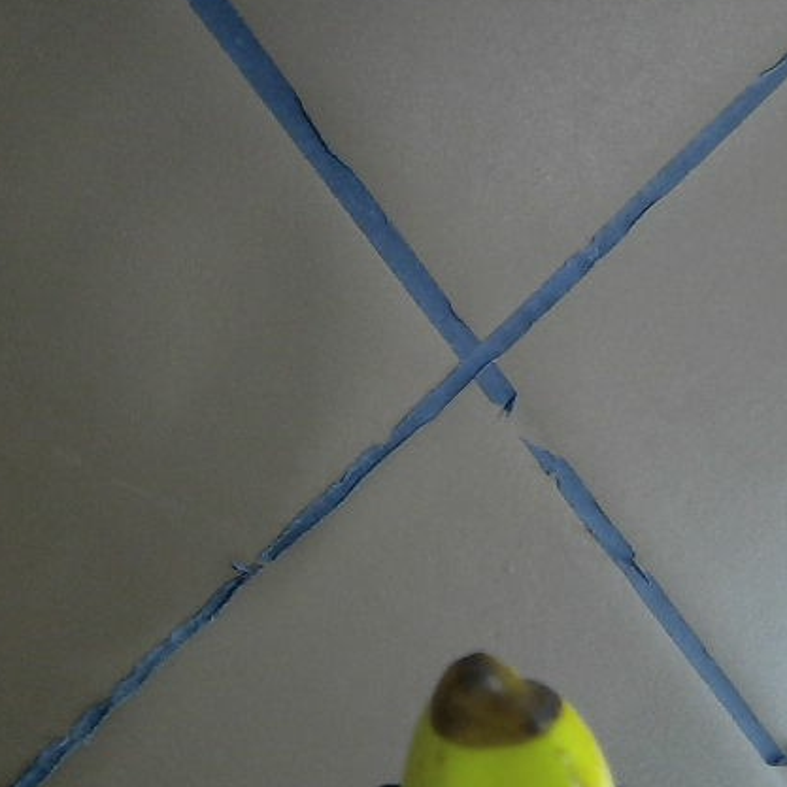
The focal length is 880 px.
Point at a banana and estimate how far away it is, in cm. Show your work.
Location: (501, 750)
Edge pixels: (414, 735), (593, 735)
Apparent size = 593 - 414 = 179 px
Real size ≈ 2.5 cm
Distance = focal length · real size / apparent size = 880 · 2.5 / 179 = 12.3 cm
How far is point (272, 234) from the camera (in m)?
0.279
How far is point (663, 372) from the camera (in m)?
0.364
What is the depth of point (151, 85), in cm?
25.3
